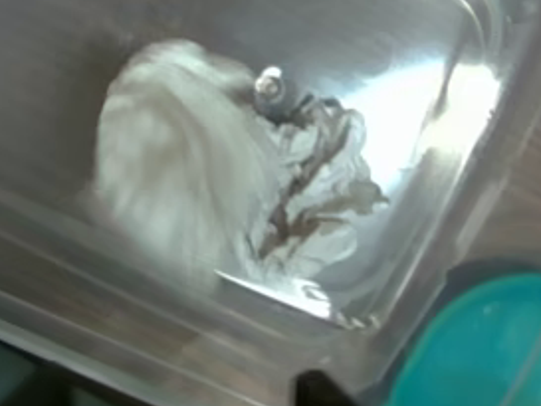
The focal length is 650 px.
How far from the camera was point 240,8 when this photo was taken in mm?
255

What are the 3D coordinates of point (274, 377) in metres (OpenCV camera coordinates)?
(0.001, 0.076, 0.287)

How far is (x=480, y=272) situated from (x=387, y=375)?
5.8cm

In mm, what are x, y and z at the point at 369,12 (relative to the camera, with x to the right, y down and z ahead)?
(39, -76, 260)

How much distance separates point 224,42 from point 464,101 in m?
0.10

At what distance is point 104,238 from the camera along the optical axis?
0.26 metres

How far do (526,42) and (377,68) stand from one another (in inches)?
2.36

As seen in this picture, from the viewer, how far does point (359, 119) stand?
241 millimetres

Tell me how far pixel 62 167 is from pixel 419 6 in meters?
0.16

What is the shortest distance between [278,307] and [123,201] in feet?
0.27

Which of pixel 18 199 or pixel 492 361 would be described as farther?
pixel 492 361

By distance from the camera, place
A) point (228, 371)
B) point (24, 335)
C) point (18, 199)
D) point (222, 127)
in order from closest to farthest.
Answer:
1. point (24, 335)
2. point (222, 127)
3. point (18, 199)
4. point (228, 371)

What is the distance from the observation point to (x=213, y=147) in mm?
238

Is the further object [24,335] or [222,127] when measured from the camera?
[222,127]

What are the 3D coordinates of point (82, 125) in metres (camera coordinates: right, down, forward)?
(-0.078, -0.032, 0.257)

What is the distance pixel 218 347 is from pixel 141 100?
0.11m

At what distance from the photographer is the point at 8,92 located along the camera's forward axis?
0.25m

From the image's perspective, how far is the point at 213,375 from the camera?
11.11 inches

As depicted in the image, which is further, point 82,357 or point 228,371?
point 228,371

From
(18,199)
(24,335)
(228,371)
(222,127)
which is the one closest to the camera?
(24,335)

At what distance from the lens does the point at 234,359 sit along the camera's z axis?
28.4 centimetres

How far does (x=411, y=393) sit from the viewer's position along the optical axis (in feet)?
0.96

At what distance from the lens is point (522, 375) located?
11.61 inches
